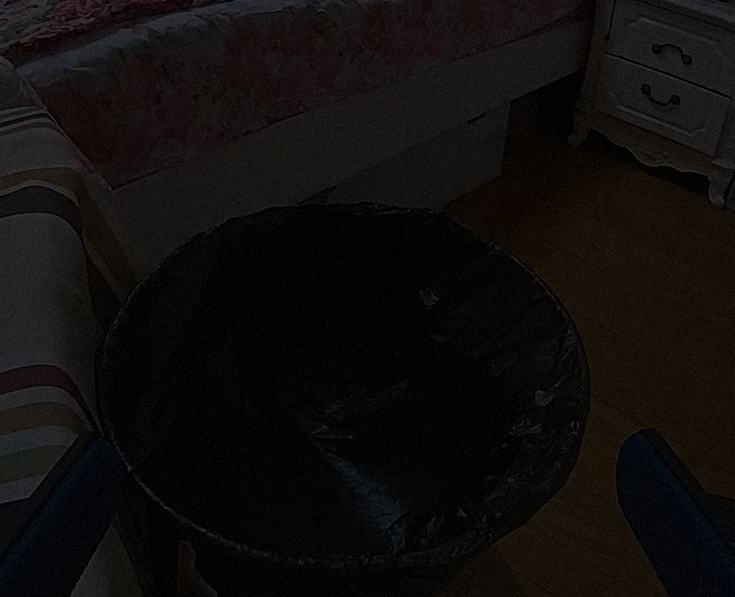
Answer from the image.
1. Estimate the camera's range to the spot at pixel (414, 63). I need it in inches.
about 41.9 in
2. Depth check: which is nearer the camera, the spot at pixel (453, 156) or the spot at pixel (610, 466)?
the spot at pixel (610, 466)
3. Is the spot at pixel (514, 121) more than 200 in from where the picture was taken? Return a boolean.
false
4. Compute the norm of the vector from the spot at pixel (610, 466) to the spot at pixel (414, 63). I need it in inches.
about 31.2 in
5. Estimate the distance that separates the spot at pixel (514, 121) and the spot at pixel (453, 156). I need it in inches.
about 15.5 in
